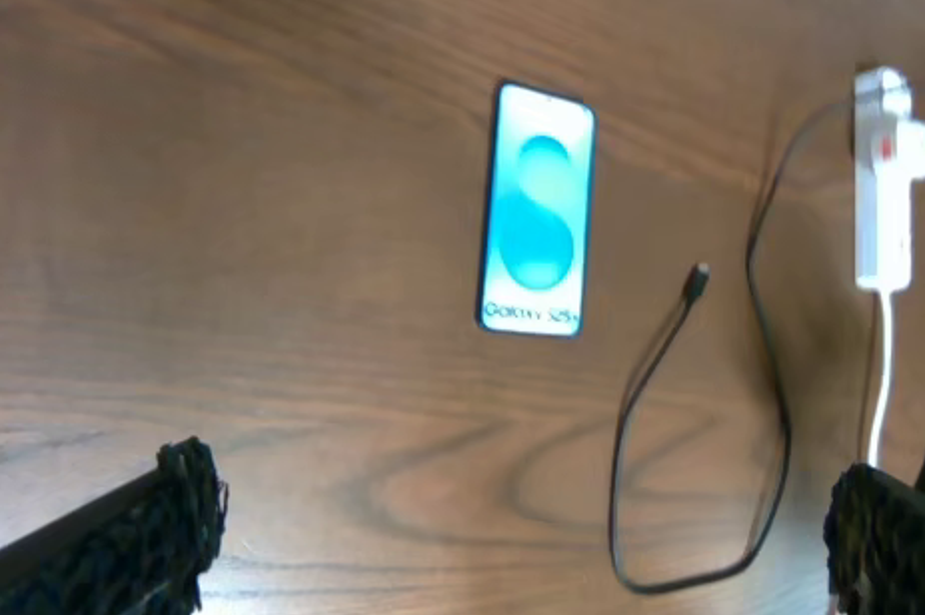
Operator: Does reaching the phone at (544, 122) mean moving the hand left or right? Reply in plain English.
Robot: In this image, the phone at (544, 122) sits on the gripper's right.
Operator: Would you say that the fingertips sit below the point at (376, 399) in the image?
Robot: Yes.
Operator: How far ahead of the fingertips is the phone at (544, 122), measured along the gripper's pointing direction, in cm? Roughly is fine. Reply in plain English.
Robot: For the fingertips to be even with the phone at (544, 122), the arm must advance 36 cm.
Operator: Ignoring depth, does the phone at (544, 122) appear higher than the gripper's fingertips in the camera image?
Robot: Yes.
